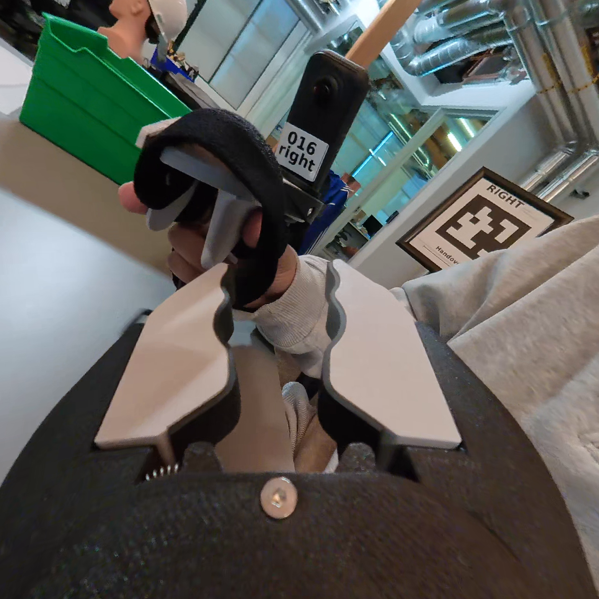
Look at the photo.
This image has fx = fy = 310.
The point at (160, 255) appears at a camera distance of 12.1 inches.
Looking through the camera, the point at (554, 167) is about 105.7 inches away.
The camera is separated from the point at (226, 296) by 4.0 inches.
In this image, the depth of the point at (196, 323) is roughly 3.6 inches.
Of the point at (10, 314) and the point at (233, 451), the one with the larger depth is the point at (233, 451).
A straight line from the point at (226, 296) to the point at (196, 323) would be 0.6 inches long.
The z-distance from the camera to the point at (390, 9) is 89.2 inches.
